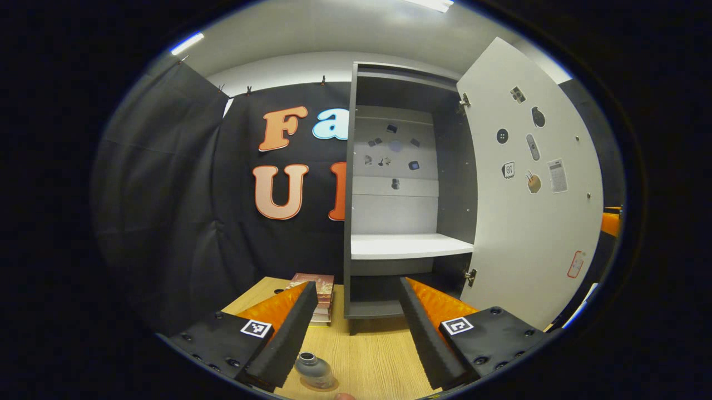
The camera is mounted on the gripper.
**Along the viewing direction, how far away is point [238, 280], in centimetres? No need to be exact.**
82 cm

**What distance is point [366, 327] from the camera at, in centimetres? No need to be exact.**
46 cm

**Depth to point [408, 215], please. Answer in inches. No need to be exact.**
26 in

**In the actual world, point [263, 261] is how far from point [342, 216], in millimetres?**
539 mm

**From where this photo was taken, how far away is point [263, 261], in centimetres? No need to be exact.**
84 cm

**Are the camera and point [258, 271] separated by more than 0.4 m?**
Yep

